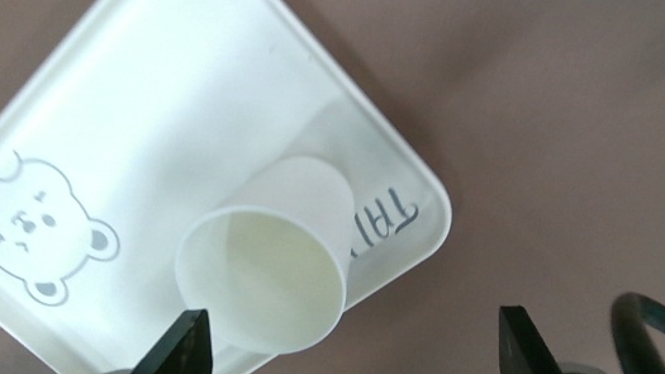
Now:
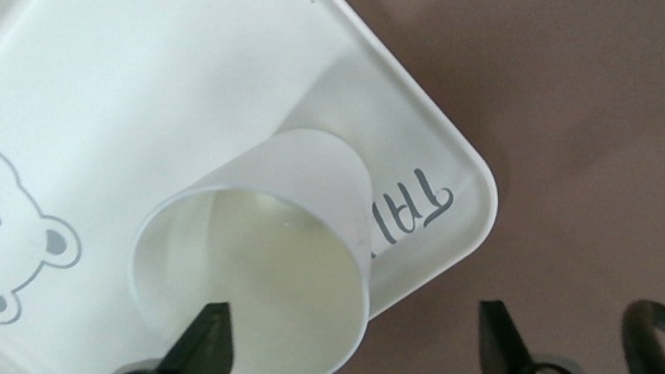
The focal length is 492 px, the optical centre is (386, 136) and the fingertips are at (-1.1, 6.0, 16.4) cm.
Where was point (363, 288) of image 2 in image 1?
[342, 284]
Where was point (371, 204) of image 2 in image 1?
[354, 216]
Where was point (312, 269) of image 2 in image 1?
[306, 266]
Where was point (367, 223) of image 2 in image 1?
[349, 233]
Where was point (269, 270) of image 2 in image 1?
[273, 267]
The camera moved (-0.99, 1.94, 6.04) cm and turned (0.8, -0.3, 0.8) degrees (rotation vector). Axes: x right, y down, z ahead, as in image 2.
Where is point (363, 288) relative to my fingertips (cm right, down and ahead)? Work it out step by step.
Same point in image 1: (342, 284)
Lens distortion: small
Corrected for the turn = (342, 284) rotated by (-0.8, 0.3, -0.8) degrees = (347, 292)
Parallax in x = 347 − 363 = -16 px
Pixels from centre = 347 − 386 = -39 px
Depth = (focal length × move right − pixels from centre × move ahead) ÷ parallax = (492 × (-0.99) − (-39) × 6.04) ÷ (-16) = (-487.08 − (-235.56)) ÷ (-16) = -251.52 ÷ (-16) = 15.7 cm
Right of the camera = (x − centre x) × depth ÷ focal length = (363 − 386) × 15.7 ÷ 492 = -0.7 cm
Down from the camera = (y − centre y) × depth ÷ focal length = (288 − 136) × 15.7 ÷ 492 = 4.9 cm
Offset = (right, down, depth) − fingertips = (-0.7, 4.9, 15.7) − (-1.1, 6.0, 16.4) = (0.4, -1.1, -0.7) cm
Is that point where the fingertips would close? maybe
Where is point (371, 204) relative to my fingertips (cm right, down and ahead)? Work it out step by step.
Same point in image 1: (354, 216)
Lens distortion: small
Corrected for the turn = (354, 216) rotated by (-0.8, 0.3, -0.8) degrees = (358, 223)
Parallax in y = 223 − 204 = 19 px
Pixels from centre = 223 − 136 = 87 px
Depth = (focal length × move down − pixels from centre × move ahead) ÷ parallax = (492 × 1.94 − 87 × 6.04) ÷ 19 = (954.48 − 525.48) ÷ 19 = 429 ÷ 19 = 22.6 cm
Right of the camera = (x − centre x) × depth ÷ focal length = (371 − 386) × 22.6 ÷ 492 = -0.7 cm
Down from the camera = (y − centre y) × depth ÷ focal length = (204 − 136) × 22.6 ÷ 492 = 3.1 cm
Offset = (right, down, depth) − fingertips = (-0.7, 3.1, 22.6) − (-1.1, 6.0, 16.4) = (0.4, -2.9, 6.2) cm
Is that point where the fingertips would close? no
